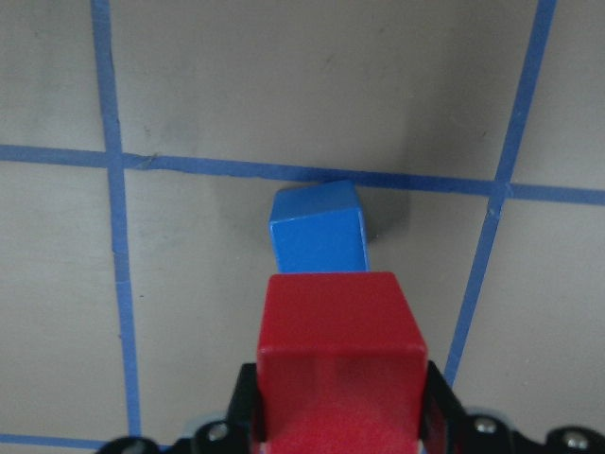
The distance between the lens and the spot at pixel (171, 270) is 29.5 centimeters.
The distance between the lens and the spot at pixel (475, 429) is 10.8 centimeters.
The distance between the lens and the spot at pixel (428, 23) is 24.0 centimeters.
The distance between the lens and the spot at pixel (512, 153) is 26.5 centimeters.
The distance between the lens and the spot at pixel (318, 100) is 25.6 centimeters.
The distance between the lens and the spot at pixel (359, 441) is 13.6 centimeters.
